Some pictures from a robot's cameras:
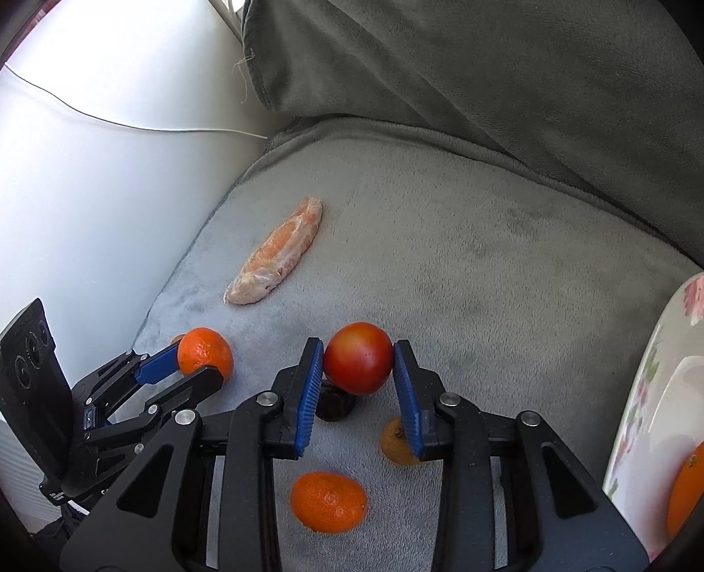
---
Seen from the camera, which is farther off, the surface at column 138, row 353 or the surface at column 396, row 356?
Seen from the camera, of the surface at column 138, row 353 and the surface at column 396, row 356 the further one is the surface at column 138, row 353.
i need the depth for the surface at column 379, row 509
Seen from the camera, the surface at column 379, row 509 lies at a depth of 4.2 inches.
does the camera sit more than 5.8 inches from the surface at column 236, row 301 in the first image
yes
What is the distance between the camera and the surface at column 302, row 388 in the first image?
The distance between the lens and the surface at column 302, row 388 in the first image is 3.4 inches.
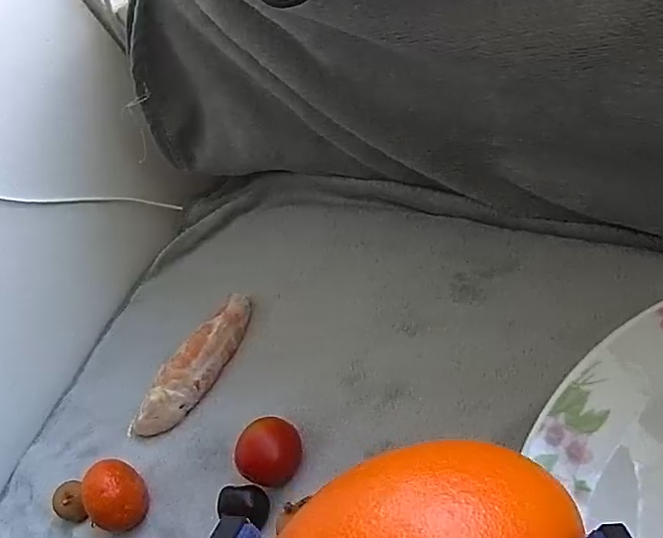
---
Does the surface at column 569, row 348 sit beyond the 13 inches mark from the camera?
no
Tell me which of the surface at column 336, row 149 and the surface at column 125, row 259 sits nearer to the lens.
The surface at column 336, row 149 and the surface at column 125, row 259 differ in depth, and the closer of them is the surface at column 336, row 149.
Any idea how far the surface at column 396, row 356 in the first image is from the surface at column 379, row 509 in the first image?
Between the surface at column 396, row 356 in the first image and the surface at column 379, row 509 in the first image, the distance is 3.4 inches.
